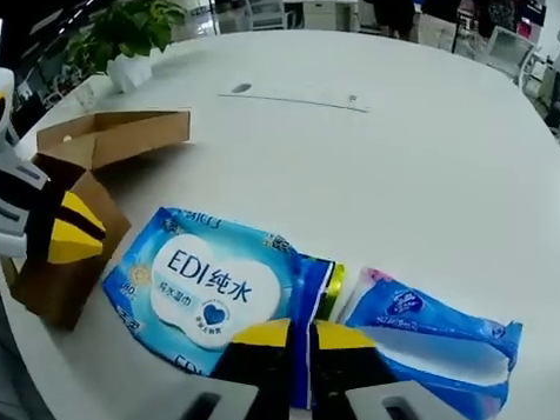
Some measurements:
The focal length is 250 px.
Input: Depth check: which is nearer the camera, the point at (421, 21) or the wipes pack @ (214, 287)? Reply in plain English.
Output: Closer: the wipes pack @ (214, 287)
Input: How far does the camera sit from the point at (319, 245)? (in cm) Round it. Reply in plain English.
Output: Roughly 21 cm.
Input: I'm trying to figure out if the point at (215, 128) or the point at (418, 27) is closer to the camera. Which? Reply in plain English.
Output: The nearer one is the point at (215, 128).
